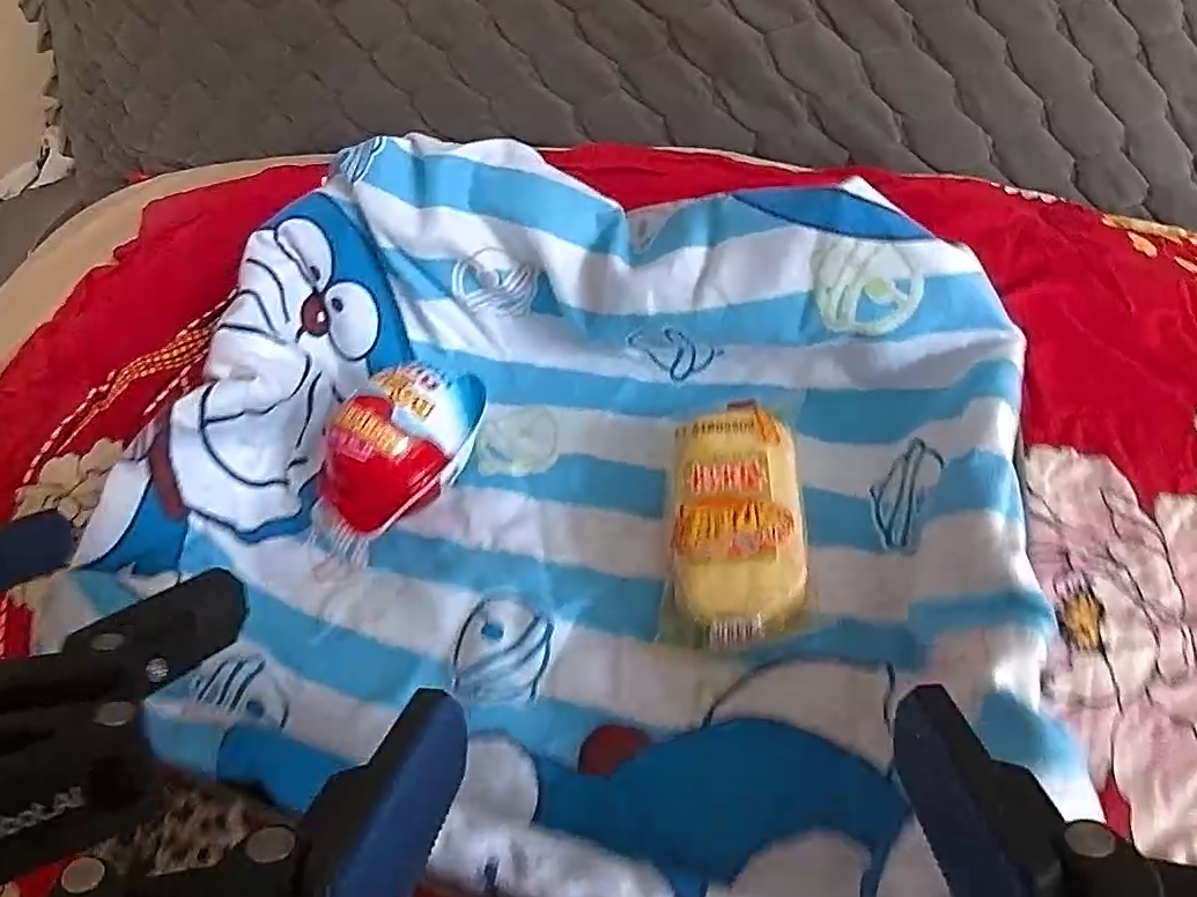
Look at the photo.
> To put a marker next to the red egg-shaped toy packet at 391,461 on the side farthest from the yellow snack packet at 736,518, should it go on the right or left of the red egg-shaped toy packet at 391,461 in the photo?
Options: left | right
left
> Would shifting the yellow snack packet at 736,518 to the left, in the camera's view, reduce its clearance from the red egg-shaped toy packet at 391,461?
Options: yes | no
yes
